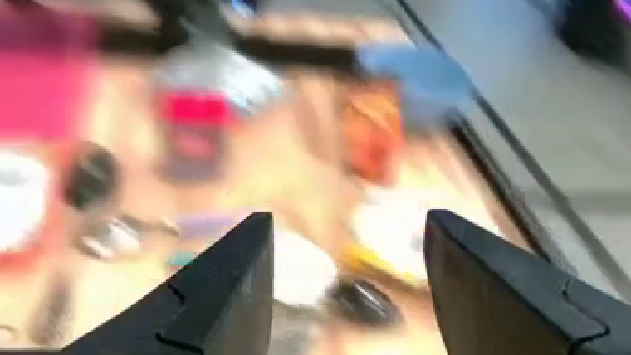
Prompt: distance camera the spot at pixel <384, 68>
Reply in plain English.
Response: 0.729 metres or so.

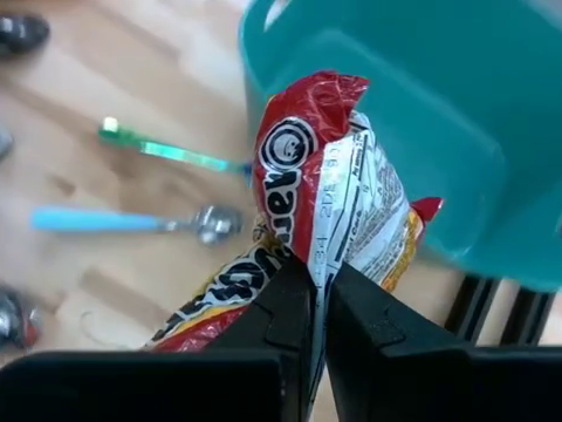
Prompt: distance camera the spot at pixel <132, 164>
Reply in plain English.
Response: 0.316 metres or so.

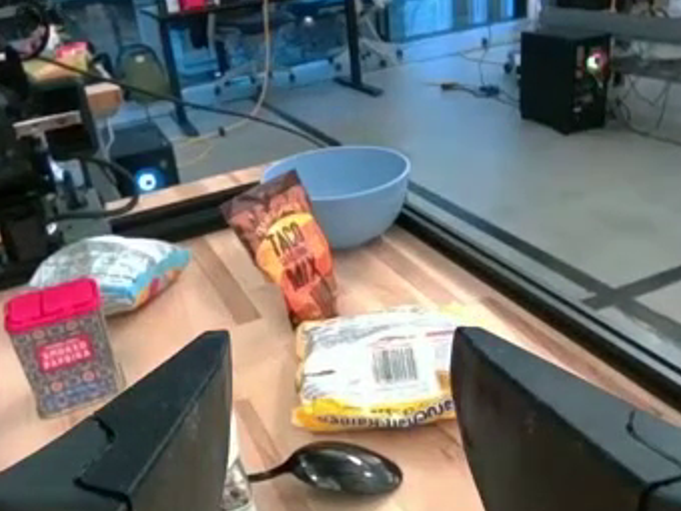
Prompt: distance camera the spot at pixel <543, 217>
Reply in plain English.
Response: 2.707 metres or so.

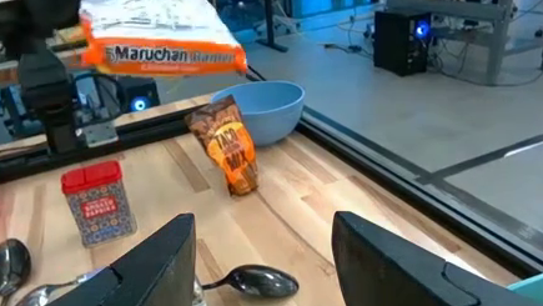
Prompt: distance camera the spot at pixel <134, 240>
Reply in plain English.
Response: 0.457 metres or so.

